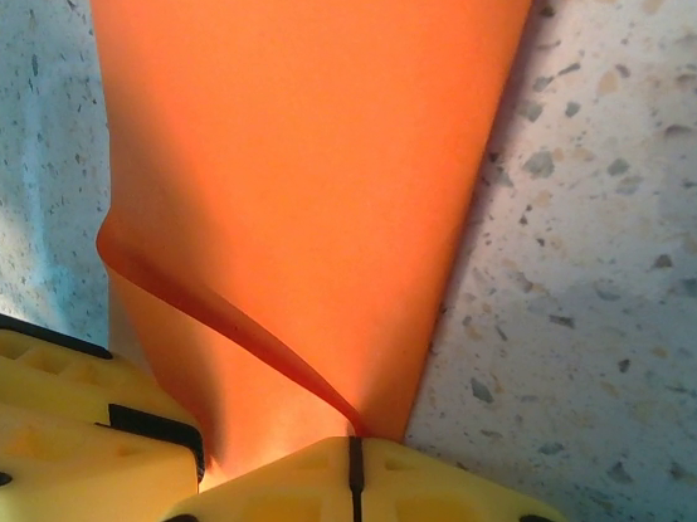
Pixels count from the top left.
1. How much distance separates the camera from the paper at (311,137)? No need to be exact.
The camera is separated from the paper at (311,137) by 8 cm.
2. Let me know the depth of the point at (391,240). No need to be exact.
The distance from the camera to the point at (391,240) is 8 cm.
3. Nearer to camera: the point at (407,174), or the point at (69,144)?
Comparing how far the point at (407,174) and the point at (69,144) are from the camera, the nearer is the point at (407,174).
